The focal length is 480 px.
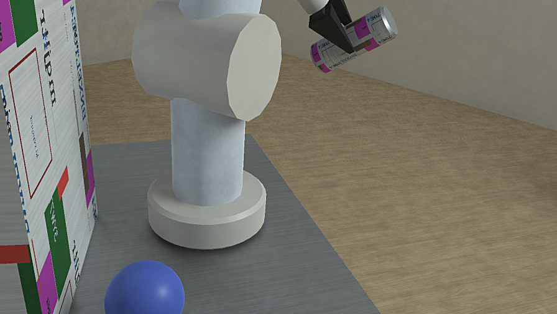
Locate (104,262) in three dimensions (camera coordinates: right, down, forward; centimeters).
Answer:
(-15.5, 9.4, 43.0)

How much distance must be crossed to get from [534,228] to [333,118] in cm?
116.5

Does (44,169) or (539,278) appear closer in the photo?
(44,169)

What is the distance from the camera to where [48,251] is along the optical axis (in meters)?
0.320

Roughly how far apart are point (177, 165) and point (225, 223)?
0.236 feet

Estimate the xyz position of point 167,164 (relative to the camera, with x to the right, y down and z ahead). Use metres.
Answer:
(-0.140, 0.010, 0.606)

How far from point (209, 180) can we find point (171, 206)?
45mm

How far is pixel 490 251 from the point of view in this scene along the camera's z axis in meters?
1.609

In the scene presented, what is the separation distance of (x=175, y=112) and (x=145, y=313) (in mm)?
180

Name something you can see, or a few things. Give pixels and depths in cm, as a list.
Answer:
- can (359,37): 73.4 cm

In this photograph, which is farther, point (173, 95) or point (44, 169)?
point (173, 95)

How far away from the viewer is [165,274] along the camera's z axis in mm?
344

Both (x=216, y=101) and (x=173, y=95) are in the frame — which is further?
(x=173, y=95)

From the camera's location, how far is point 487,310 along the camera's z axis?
4.433 ft

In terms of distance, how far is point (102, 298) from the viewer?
390 mm

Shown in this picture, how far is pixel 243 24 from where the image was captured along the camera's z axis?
38.2cm

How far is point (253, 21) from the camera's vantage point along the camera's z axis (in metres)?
0.389

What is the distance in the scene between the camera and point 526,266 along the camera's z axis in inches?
60.87
